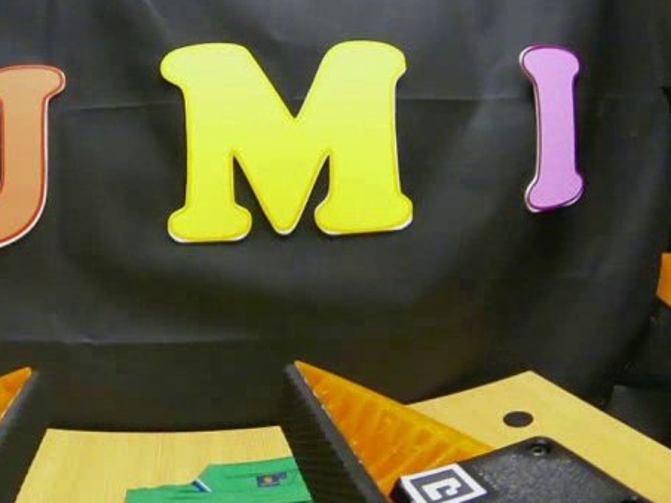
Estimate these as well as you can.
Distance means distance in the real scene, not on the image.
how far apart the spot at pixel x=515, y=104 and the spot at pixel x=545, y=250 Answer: 27.4cm
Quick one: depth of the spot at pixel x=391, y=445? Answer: 10.9cm
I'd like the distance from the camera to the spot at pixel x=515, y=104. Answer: 69.2cm
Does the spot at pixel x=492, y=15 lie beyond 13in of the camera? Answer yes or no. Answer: yes
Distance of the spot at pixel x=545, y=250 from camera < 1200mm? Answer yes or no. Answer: yes
